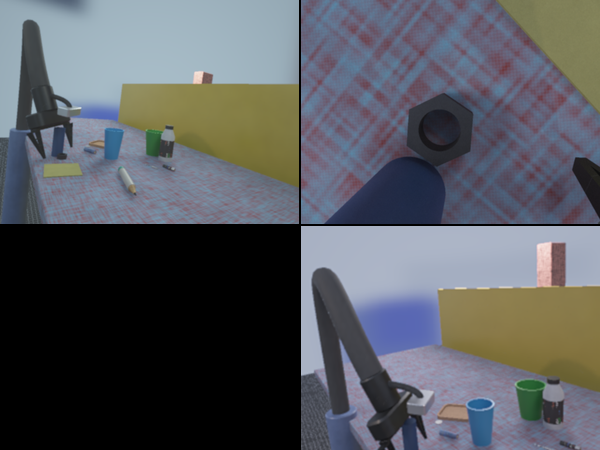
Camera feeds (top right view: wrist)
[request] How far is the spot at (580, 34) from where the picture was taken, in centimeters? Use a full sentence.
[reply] The spot at (580, 34) is at a depth of 12.6 centimeters.
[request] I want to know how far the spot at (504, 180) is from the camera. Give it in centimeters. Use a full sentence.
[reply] Relative to the camera, the spot at (504, 180) sits at a depth of 13.5 centimeters.
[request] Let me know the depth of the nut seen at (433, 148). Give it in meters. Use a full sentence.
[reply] Seen from the camera, the nut seen at (433, 148) lies at a depth of 0.124 meters.
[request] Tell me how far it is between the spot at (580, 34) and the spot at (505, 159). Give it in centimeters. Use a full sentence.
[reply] The straight-line distance between the spot at (580, 34) and the spot at (505, 159) is 6.1 centimeters.
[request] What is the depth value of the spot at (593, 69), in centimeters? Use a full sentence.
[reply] The estimated depth of the spot at (593, 69) from the camera is 12.7 centimeters.
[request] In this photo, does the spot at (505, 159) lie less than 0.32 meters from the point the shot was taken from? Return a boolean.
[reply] True
